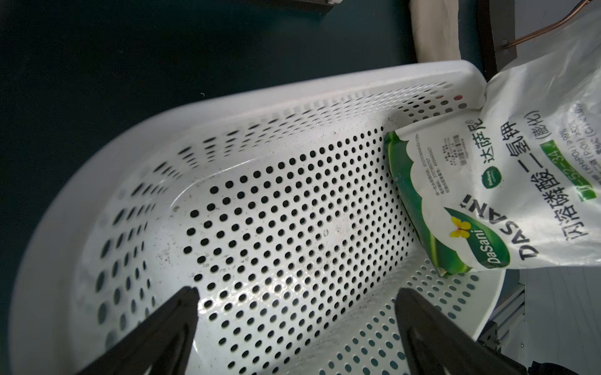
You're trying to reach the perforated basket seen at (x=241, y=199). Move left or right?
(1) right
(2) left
2
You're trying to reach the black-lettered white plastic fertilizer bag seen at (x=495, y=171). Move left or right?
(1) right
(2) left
1
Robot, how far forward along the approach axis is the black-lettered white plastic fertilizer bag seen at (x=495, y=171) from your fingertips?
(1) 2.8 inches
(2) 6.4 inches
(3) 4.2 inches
3
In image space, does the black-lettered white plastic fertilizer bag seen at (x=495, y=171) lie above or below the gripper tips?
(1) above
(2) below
1
